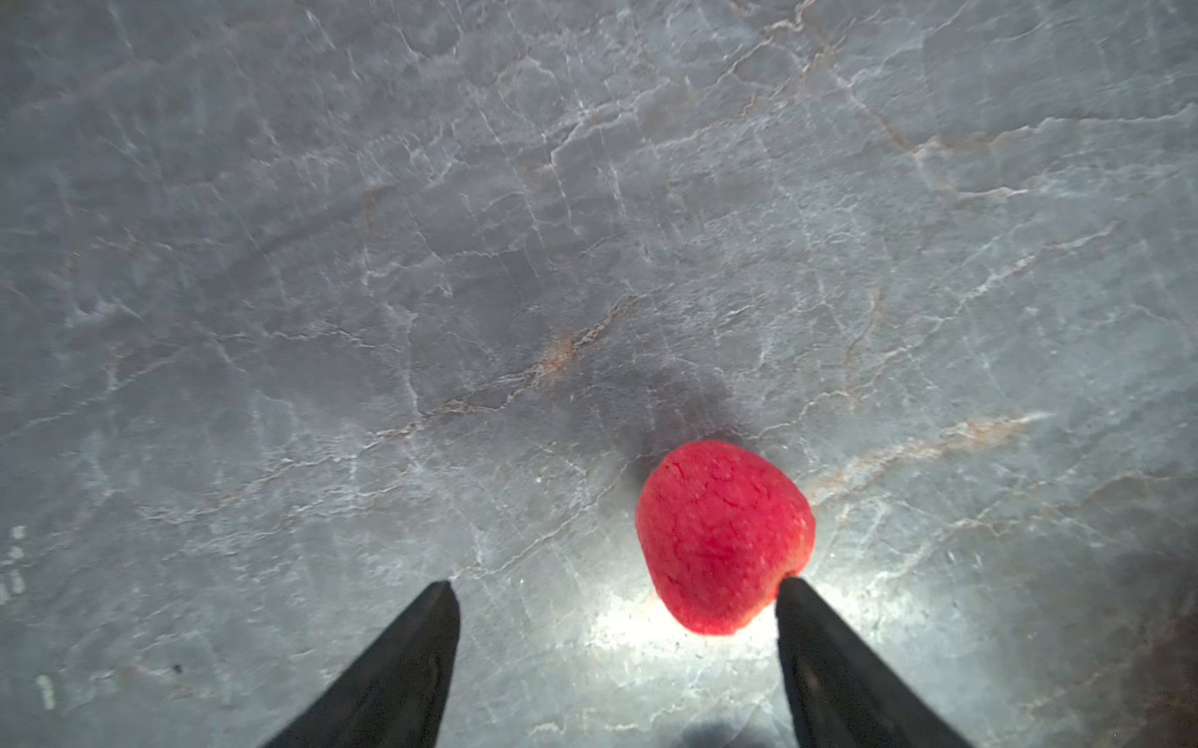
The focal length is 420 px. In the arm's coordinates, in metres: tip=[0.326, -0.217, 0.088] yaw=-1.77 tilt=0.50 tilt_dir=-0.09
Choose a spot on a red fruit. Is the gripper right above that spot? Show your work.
Red fruit: at (725, 523)
Where the gripper would land: (609, 509)
Offset right in the image: about 0.034 m
Offset up in the image: about 0.011 m, ignoring height (the point only appears below the landing spot because of the viewpoint)
Image right, in the arm's axes = (cos(yaw), sin(yaw)) = (cos(-1.77), sin(-1.77)) = (-0.198, -0.980)
Image up, in the arm's axes = (-sin(yaw), cos(yaw)) = (0.980, -0.198)
Move = offset right * image right + offset up * image up = 0.034 * (-0.198, -0.980) + 0.011 * (0.980, -0.198) = (0.004, -0.035) m
Goal = tip + move = (0.326, -0.217) + (0.004, -0.035) = (0.330, -0.252) m
Length of the move = sqrt(0.004^2 + (-0.035)^2) = 0.035 m
Lined up (within 0.02 m)? 0.035 >= 0.02, so no
